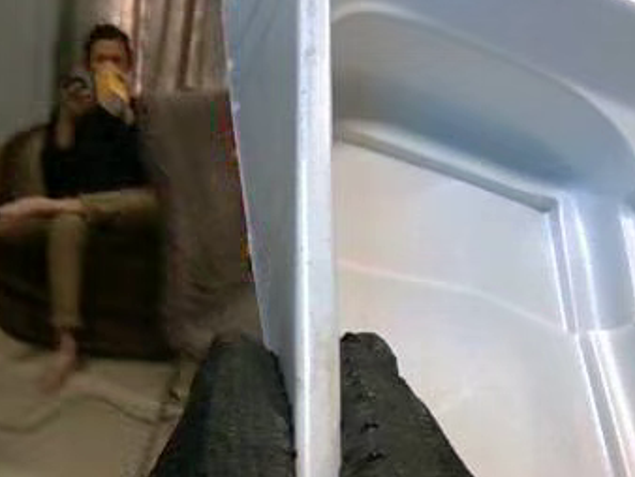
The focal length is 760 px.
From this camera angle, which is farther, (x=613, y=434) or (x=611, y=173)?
(x=611, y=173)

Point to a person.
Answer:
[96,123]

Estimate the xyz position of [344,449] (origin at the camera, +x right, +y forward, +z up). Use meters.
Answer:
(0.002, 0.071, -0.020)

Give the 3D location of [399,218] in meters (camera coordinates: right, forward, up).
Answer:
(0.017, 0.164, 0.004)

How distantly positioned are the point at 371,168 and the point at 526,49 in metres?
0.043

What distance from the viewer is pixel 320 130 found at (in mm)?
93

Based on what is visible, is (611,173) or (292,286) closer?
(292,286)

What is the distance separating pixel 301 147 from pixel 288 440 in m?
0.037

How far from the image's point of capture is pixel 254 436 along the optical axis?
66 millimetres

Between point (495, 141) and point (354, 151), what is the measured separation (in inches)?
1.49

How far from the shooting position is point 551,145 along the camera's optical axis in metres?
0.189

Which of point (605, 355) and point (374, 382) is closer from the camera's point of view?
point (374, 382)

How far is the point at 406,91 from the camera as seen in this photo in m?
0.168

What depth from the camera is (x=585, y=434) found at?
164 mm

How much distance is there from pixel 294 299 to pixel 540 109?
0.120m

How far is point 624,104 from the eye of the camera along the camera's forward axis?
19.1 cm

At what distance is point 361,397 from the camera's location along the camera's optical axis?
74 millimetres

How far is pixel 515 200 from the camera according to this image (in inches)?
7.50
